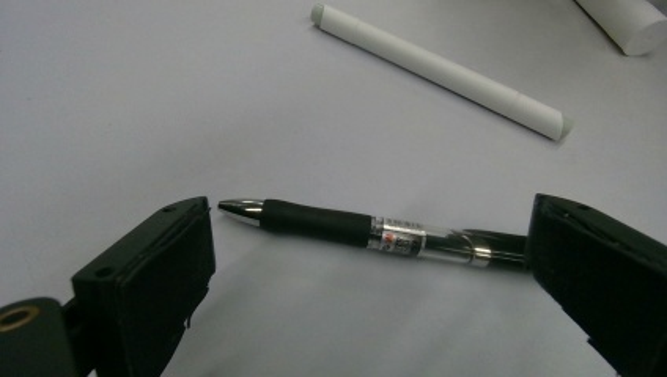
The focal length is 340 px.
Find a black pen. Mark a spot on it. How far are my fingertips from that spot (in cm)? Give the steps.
Where the fingertips would meet: pixel (364, 208), depth ≈ 11.2 cm
Black pen: pixel (480, 247), depth ≈ 12.2 cm
Forward = object depth - fingertip depth = 12.2 - 11.2 = 1.0 cm
Right of the fingertips ≈ 4.3 cm
Down from the fingertips ≈ 1.5 cm
Straight-line distance = √(forward² + right² + down²) = √(1.0² + 4.3² + 1.5²) = 4.7 cm
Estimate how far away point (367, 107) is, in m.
0.163
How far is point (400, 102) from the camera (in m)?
0.168
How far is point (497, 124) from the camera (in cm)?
16.7
